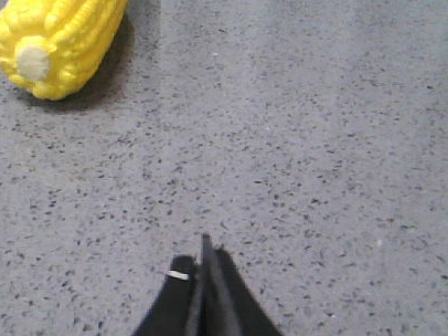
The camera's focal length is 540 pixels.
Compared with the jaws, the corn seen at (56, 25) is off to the left.
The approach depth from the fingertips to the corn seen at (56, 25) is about 5.5 in.
